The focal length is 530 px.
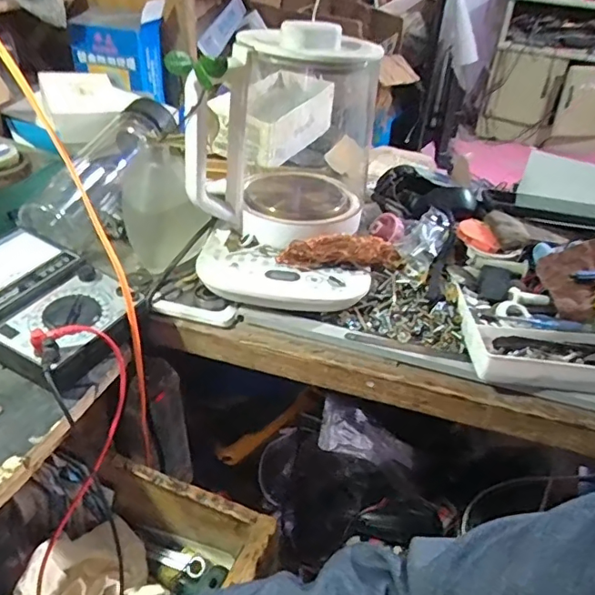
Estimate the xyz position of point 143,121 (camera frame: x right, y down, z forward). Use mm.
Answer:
(-180, -205, 617)

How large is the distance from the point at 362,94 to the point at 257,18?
1.317 metres

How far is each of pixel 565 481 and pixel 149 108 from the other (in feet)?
2.266

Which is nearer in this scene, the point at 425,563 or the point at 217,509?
the point at 425,563

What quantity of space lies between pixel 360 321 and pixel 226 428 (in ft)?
1.452

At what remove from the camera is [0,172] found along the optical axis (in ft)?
1.730

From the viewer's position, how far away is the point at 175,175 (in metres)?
0.519

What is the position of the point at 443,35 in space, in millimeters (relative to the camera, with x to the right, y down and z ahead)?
(551, -987, 1997)

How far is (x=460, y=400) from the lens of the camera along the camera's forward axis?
44.1 cm

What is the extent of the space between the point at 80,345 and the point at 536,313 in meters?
0.394

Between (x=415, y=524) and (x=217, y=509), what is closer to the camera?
(x=217, y=509)

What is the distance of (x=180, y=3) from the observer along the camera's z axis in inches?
34.92

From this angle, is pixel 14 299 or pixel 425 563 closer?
pixel 425 563

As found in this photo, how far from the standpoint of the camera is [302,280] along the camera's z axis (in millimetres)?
495

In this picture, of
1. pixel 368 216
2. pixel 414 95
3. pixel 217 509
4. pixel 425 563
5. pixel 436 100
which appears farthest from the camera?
pixel 436 100

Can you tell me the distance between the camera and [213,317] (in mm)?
498

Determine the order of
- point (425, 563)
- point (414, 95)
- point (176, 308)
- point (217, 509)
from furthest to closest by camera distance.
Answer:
point (414, 95) → point (176, 308) → point (217, 509) → point (425, 563)

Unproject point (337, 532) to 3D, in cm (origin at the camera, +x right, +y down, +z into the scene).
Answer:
(5.4, 31.6, 71.2)

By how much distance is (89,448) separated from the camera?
0.474 metres

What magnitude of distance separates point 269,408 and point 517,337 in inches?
19.62

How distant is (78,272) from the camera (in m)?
0.480

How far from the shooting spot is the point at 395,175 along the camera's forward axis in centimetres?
60.3

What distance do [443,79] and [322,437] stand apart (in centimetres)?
180.7
